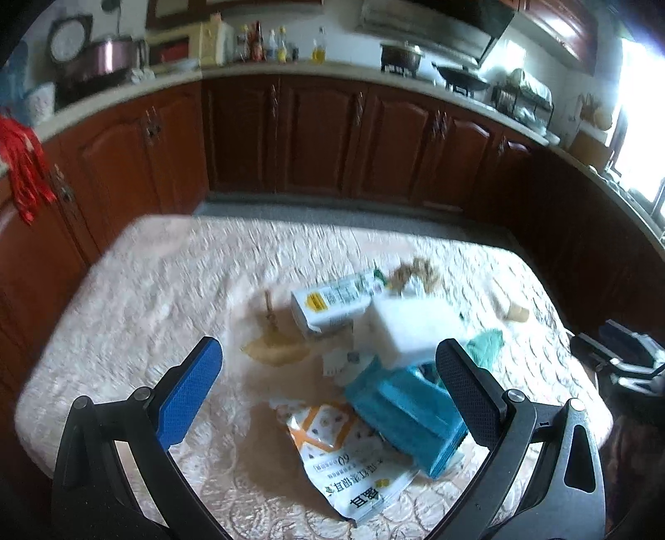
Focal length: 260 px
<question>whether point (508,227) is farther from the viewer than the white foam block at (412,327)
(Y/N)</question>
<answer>Y</answer>
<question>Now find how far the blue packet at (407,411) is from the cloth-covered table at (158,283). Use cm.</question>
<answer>33.5 cm</answer>
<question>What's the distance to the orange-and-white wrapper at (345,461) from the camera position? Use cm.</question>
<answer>17.0 cm</answer>
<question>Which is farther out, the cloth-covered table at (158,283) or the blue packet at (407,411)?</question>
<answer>The cloth-covered table</answer>
